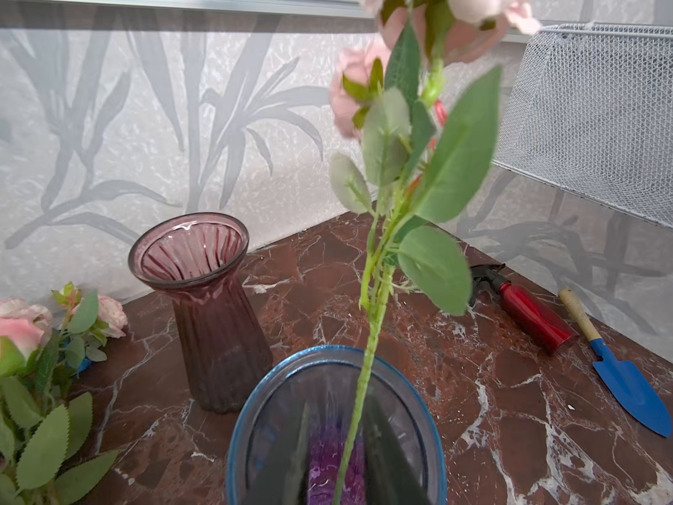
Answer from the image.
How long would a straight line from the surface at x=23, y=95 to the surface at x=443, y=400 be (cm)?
61.5 cm

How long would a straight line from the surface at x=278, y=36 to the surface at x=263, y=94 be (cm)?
8.5 cm

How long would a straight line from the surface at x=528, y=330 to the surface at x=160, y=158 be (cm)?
63.2 cm

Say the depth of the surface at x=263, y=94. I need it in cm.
48.7 cm

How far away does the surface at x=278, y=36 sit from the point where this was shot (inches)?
18.0 in

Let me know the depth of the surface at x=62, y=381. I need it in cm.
34.9 cm

